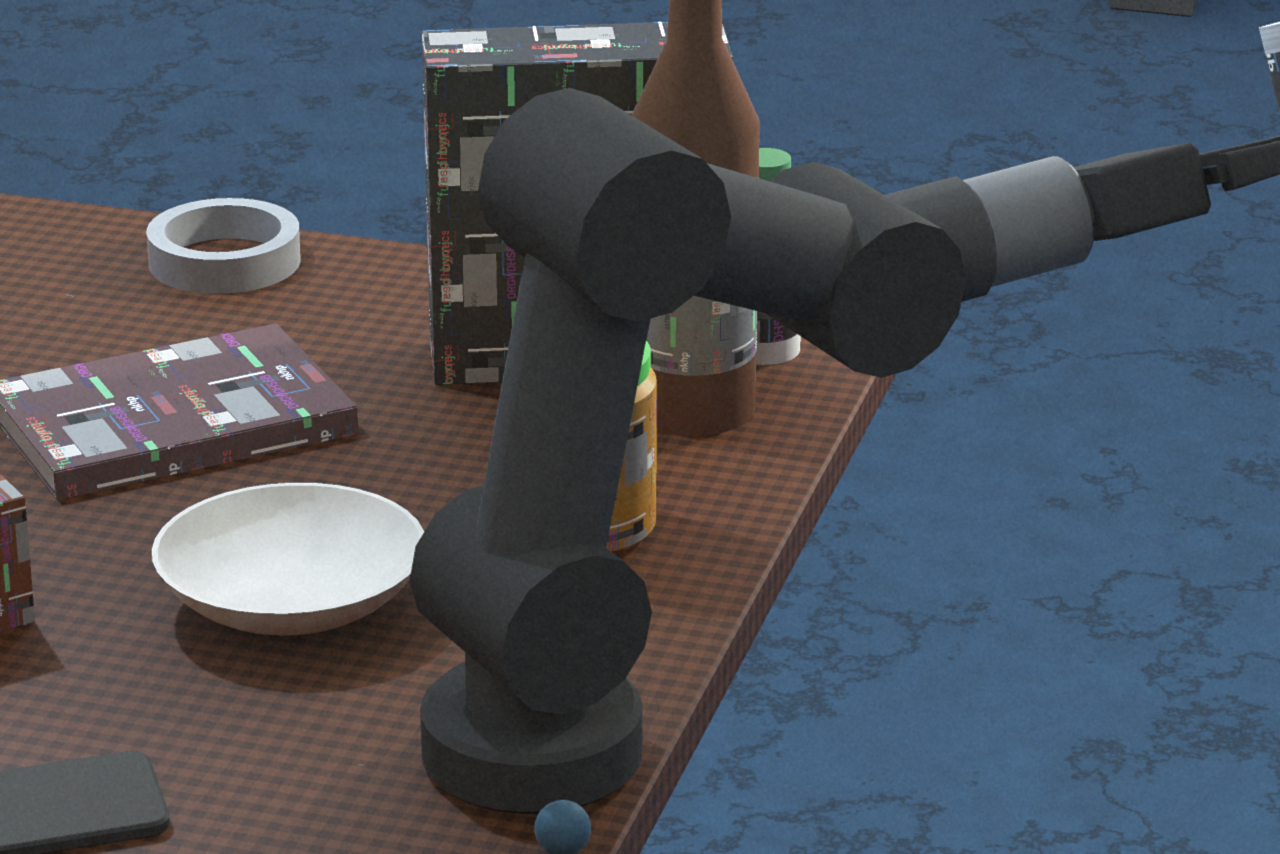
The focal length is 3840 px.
Operator: Which of these is closer to the viewer: the book at (x=171, y=410) or the surface at (x=913, y=62)?
Robot: the book at (x=171, y=410)
Operator: How far does the bowl at (x=288, y=556) sit from the ball at (x=562, y=828) in m?
Robot: 0.34 m
Operator: How far into the scene is the bowl at (x=288, y=556), counting from the camera in m?
Robot: 2.14 m
Operator: Can you estimate how far the surface at (x=158, y=67) is from the book at (x=171, y=410) in m?
Robot: 3.05 m
